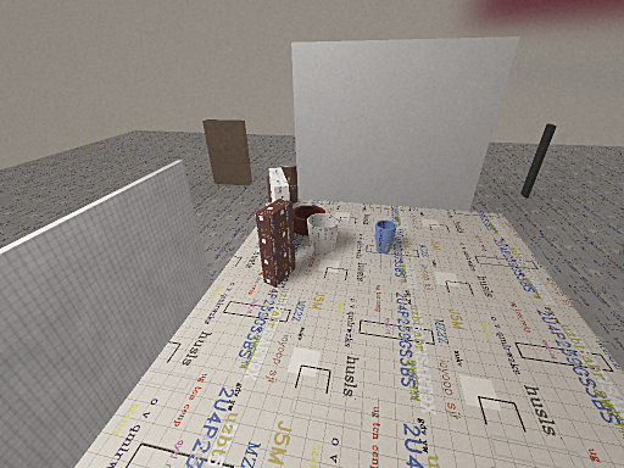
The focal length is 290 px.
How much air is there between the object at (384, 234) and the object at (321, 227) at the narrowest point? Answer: approximately 9 centimeters
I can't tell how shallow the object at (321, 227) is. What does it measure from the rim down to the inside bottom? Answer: approximately 8 centimeters
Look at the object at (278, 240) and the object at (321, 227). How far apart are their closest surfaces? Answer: approximately 7 centimeters
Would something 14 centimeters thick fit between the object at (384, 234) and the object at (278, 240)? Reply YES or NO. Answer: YES
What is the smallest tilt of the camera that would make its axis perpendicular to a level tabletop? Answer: approximately 59°
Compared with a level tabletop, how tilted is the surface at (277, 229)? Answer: approximately 90°
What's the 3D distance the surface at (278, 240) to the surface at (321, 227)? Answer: approximately 20 centimeters
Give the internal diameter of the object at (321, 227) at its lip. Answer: approximately 7 centimeters
